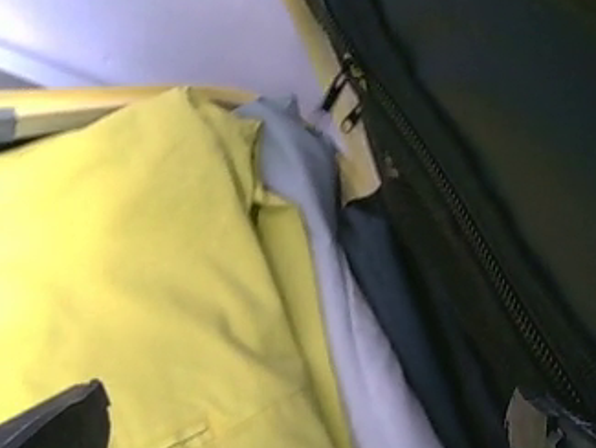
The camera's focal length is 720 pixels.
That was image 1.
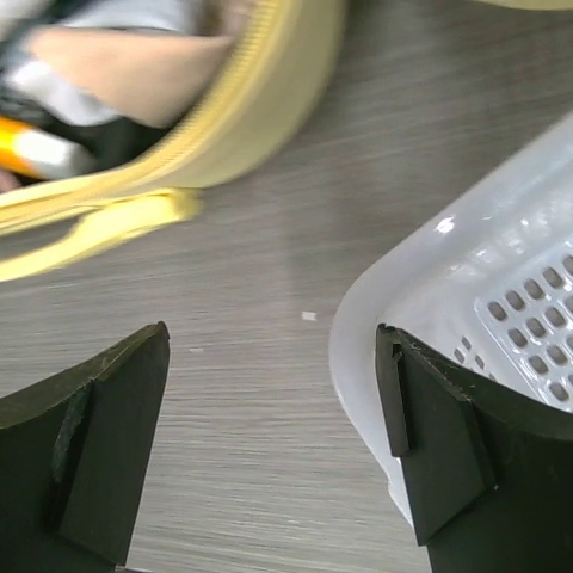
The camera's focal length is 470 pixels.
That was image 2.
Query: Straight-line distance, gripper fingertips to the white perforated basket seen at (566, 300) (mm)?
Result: 150 mm
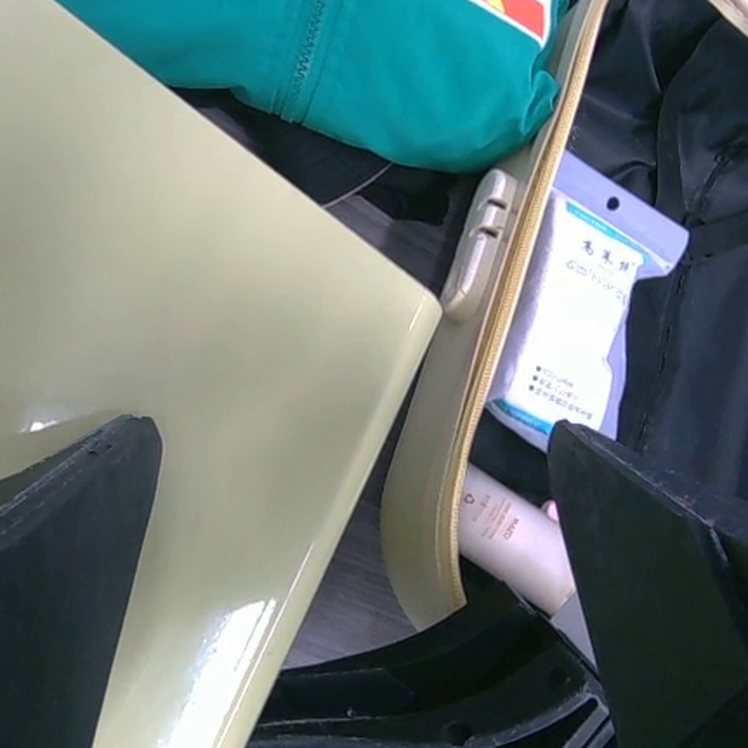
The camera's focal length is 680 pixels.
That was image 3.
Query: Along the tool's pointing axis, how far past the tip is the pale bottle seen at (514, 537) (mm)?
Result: 63 mm
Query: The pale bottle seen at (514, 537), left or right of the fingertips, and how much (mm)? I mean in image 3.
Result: Right: 77 mm
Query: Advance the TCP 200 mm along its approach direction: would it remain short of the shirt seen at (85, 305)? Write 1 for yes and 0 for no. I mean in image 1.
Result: 0
